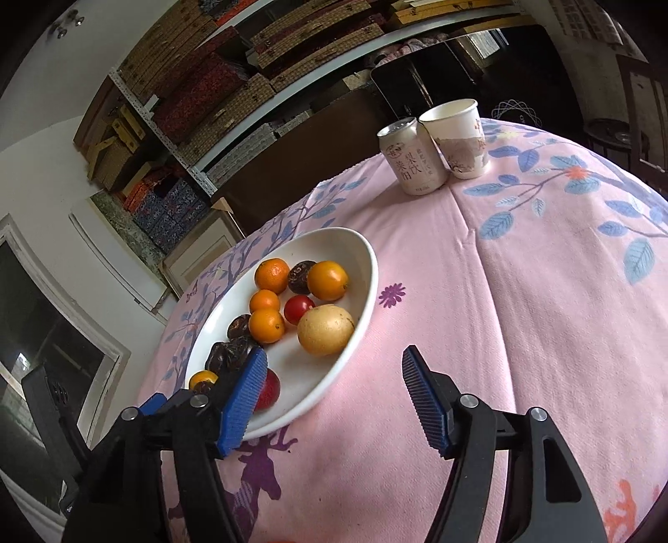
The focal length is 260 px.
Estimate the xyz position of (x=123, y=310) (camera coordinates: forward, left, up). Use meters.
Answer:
(1.054, 1.169, -0.142)

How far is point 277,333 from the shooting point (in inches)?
9.49

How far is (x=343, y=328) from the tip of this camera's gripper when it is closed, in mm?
52

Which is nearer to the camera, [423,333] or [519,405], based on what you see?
[519,405]

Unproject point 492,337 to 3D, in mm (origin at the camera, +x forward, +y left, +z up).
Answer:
(138, -98, -33)

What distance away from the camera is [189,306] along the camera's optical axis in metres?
0.55

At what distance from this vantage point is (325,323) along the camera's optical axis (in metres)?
0.18

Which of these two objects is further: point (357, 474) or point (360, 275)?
point (360, 275)

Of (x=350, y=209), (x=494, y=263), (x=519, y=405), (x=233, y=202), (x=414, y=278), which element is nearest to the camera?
(x=519, y=405)

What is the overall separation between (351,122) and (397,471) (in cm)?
110.4

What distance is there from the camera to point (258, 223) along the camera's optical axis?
46.60 inches

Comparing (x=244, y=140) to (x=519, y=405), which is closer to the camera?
(x=519, y=405)

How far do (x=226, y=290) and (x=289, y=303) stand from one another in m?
0.28

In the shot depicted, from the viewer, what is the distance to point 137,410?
0.06 metres

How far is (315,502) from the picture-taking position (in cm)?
12.5

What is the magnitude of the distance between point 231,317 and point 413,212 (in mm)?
272

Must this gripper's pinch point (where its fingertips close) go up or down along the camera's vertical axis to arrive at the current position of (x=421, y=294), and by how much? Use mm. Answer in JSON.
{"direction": "up", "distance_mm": 29}

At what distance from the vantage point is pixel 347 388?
0.18 m

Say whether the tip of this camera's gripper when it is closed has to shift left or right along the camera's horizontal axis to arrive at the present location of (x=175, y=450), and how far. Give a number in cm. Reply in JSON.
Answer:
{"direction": "left", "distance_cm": 4.5}

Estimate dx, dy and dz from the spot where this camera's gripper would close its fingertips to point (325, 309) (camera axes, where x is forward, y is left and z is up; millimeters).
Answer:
(61, 9, 19)

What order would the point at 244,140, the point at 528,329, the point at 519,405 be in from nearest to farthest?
1. the point at 519,405
2. the point at 528,329
3. the point at 244,140

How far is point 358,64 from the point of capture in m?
0.84

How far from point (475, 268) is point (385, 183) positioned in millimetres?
246

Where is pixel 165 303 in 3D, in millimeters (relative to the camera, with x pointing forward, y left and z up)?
(1336, 1050, -113)

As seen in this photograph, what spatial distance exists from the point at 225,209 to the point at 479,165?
112.4cm

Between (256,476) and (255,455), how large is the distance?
2.0 cm

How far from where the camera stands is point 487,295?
159 mm
